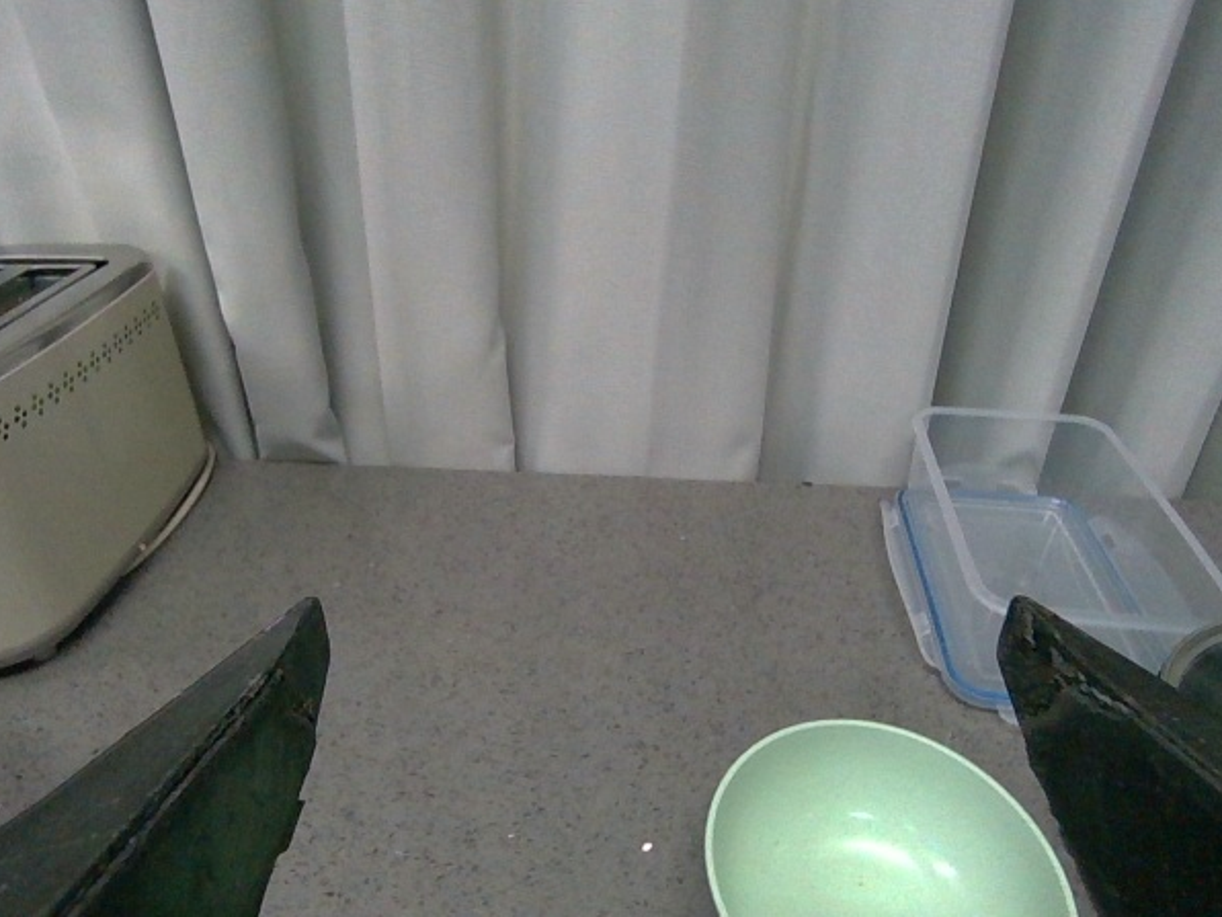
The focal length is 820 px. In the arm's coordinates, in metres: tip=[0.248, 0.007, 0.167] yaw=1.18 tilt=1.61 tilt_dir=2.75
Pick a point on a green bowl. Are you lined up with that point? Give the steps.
Green bowl: pixel (837, 819)
Where the gripper would land if lowered vertically: below the image
Gap right in the image: about 0.100 m
Gap up in the image: about 0.168 m
Image right, in the arm's axes = (cos(yaw), sin(yaw)) = (cos(1.18), sin(1.18)) = (0.381, 0.925)
Image up, in the arm's axes = (-sin(yaw), cos(yaw)) = (-0.925, 0.381)
Move = gap right * image right + gap up * image up = 0.100 * (0.381, 0.925) + 0.168 * (-0.925, 0.381) = (-0.117, 0.157) m
New position = tip + move = (0.248, 0.007) + (-0.117, 0.157) = (0.131, 0.164) m
Length of the move = sqrt((-0.117)^2 + 0.157^2) = 0.196 m
Lined up (within 0.02 m)? 0.196 >= 0.02, so no
